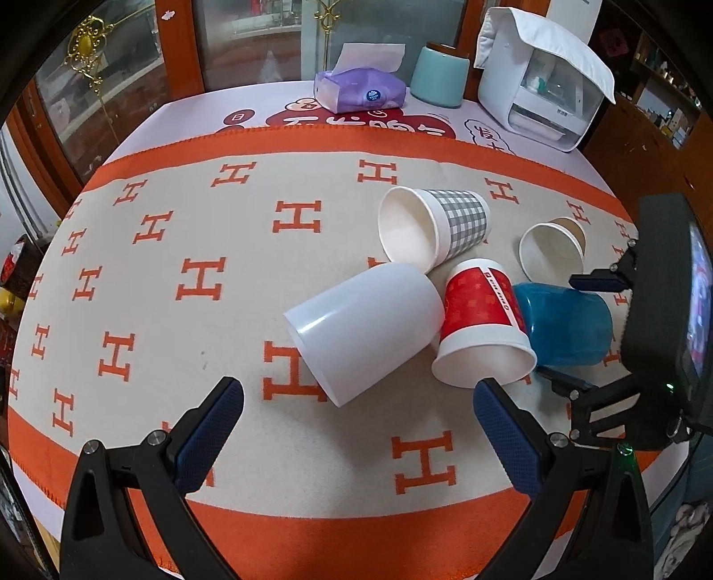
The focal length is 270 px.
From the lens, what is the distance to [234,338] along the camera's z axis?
193 millimetres

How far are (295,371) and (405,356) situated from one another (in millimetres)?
78

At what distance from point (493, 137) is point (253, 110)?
436 mm

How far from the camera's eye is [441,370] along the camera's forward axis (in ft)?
0.578

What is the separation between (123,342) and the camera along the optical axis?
7.02 inches

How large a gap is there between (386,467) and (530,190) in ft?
1.317

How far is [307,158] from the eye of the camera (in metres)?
0.299

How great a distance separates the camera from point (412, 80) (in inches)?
16.44

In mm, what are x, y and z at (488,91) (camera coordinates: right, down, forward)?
(287, -455, 407)

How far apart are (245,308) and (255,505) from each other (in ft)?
0.492

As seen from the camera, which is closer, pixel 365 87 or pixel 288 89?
pixel 365 87

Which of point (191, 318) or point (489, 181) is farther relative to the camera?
point (489, 181)

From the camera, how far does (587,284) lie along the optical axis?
0.531ft

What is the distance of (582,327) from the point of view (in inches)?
6.63

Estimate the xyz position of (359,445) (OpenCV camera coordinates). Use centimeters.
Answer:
(0.3, 9.6, 16.7)

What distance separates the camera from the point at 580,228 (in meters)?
0.220

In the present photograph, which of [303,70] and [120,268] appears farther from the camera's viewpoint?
[303,70]

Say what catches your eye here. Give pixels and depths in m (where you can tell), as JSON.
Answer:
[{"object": "teal jar", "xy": [439, 76], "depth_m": 0.370}, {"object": "checked cup", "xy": [435, 228], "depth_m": 0.176}, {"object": "white cup", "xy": [366, 330], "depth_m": 0.150}, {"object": "purple tissue pack", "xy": [359, 89], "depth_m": 0.339}, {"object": "white appliance", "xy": [539, 85]}]
